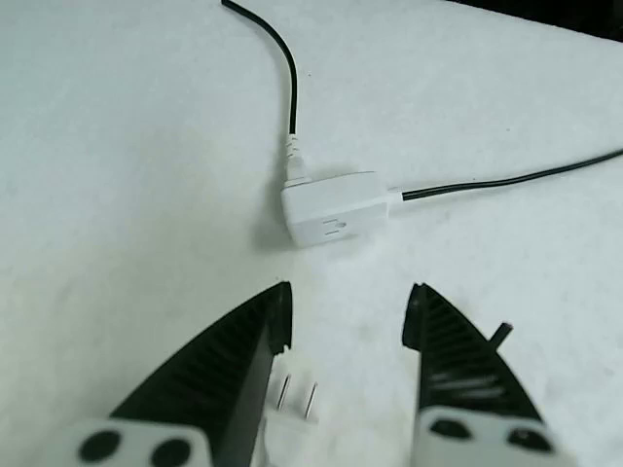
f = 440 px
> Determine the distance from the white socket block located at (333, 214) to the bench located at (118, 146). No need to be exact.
roughly 142 mm
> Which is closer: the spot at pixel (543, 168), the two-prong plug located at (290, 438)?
The two-prong plug located at (290, 438) is nearer.
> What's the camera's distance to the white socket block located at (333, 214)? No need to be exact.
The white socket block located at (333, 214) sits about 216 mm away.
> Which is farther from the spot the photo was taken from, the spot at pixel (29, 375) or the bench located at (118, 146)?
It's the bench located at (118, 146).
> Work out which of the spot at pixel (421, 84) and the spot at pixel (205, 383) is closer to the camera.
The spot at pixel (205, 383) is in front.
